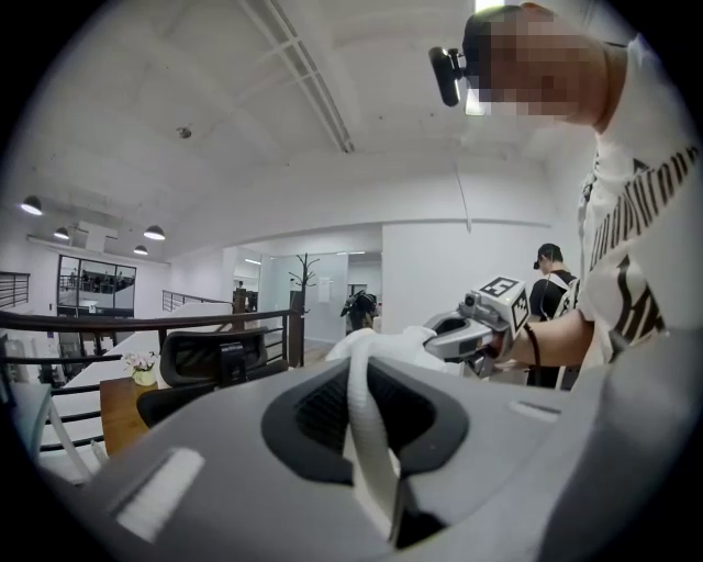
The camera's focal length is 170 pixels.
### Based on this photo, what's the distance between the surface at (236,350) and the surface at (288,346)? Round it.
2.12 meters

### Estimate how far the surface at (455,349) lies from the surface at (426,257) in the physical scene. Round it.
1.85 meters

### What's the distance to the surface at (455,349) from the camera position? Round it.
0.19 meters

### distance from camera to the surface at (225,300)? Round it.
3.36 meters

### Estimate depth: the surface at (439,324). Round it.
0.24 meters

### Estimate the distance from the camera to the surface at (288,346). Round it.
2.21 meters

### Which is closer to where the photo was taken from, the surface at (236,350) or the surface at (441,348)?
the surface at (441,348)

